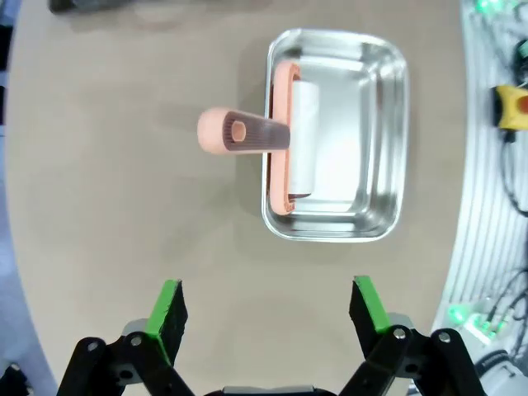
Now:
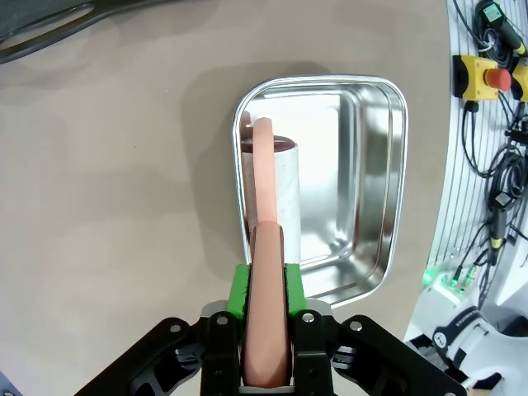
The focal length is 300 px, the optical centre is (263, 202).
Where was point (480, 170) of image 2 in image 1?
[522, 208]
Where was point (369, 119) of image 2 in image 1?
[383, 90]
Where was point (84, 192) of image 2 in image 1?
[153, 110]
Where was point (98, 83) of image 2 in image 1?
[184, 37]
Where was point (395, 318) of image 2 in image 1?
[413, 322]
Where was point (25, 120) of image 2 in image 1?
[125, 52]
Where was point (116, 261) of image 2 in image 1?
[160, 172]
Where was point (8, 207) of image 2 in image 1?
[90, 112]
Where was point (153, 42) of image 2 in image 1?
[226, 17]
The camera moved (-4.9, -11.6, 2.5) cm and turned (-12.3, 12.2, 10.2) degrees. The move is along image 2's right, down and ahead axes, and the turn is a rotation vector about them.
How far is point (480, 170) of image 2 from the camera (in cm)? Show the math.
Same point in image 1: (522, 208)
Lens distortion: too large to triangulate
Depth by eye ≈ 53.4 cm
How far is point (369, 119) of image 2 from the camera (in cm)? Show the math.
Same point in image 1: (383, 90)
Lens distortion: too large to triangulate
Depth by eye ≈ 23.0 cm
